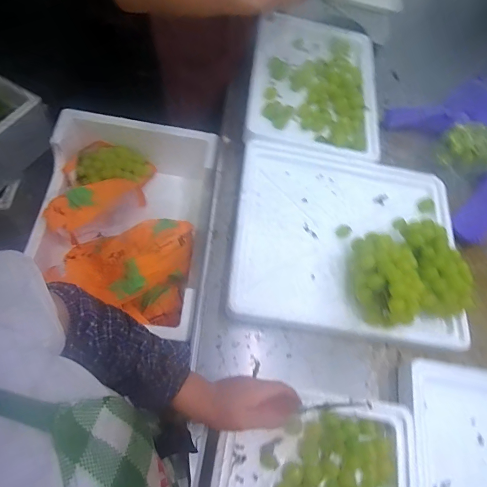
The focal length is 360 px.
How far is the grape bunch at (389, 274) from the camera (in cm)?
63.4
